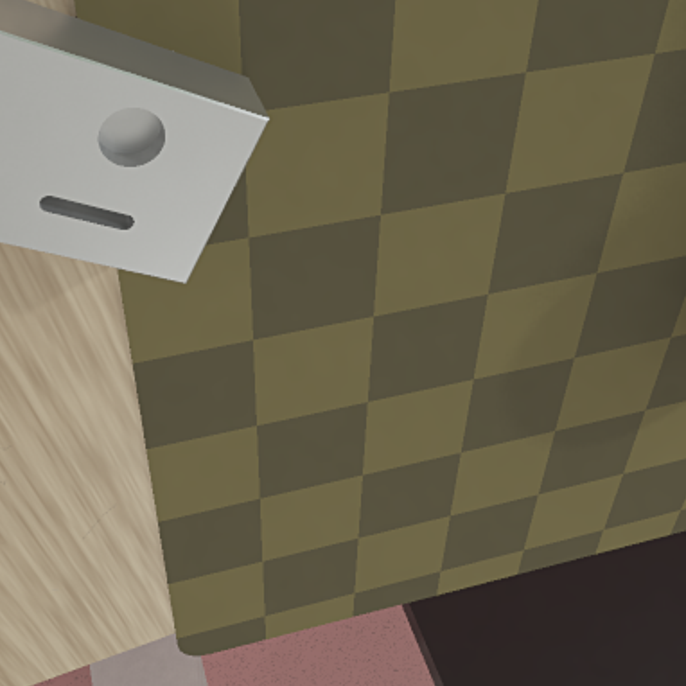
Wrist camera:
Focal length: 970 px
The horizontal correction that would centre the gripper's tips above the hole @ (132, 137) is 32 mm.
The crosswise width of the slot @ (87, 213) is 4 mm.
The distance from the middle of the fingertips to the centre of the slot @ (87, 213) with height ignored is 50 mm.
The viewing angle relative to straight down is 47 deg.
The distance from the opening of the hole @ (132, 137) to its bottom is 6 mm.
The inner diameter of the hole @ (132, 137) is 15 mm.
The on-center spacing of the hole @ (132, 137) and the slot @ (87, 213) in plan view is 22 mm.
